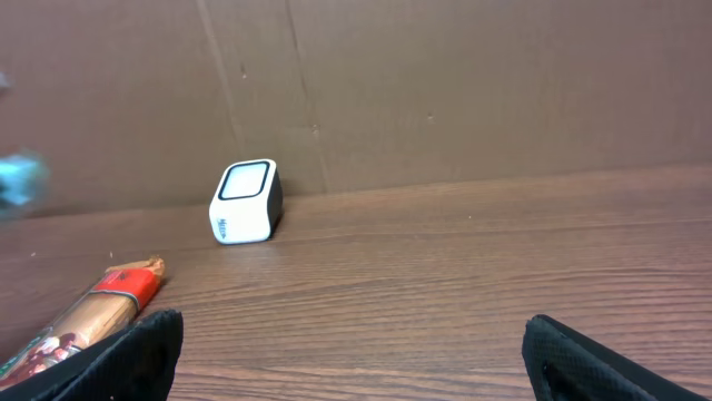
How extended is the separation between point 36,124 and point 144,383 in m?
0.890

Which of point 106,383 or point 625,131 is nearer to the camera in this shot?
point 106,383

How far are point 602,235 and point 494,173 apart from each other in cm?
21.3

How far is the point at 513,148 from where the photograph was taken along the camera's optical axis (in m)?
0.582

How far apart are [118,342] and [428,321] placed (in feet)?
1.007

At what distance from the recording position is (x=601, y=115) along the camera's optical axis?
54.0 centimetres

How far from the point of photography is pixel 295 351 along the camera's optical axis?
0.333 meters

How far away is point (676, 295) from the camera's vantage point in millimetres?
321

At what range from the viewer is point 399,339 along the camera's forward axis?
327 millimetres

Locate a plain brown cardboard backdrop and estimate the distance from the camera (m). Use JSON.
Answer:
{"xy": [501, 78], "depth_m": 0.542}

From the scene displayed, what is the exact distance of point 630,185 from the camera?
0.510m

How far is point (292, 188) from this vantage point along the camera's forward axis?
2.234 ft

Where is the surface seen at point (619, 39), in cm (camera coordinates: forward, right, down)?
(49.6, 37.0, -22.1)

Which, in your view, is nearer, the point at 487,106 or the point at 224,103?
the point at 487,106

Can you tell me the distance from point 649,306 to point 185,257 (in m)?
0.550

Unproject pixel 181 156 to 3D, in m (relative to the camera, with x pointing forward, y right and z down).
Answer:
(0.691, -0.328, -0.082)

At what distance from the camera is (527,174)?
595 mm

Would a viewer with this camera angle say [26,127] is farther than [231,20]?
Yes
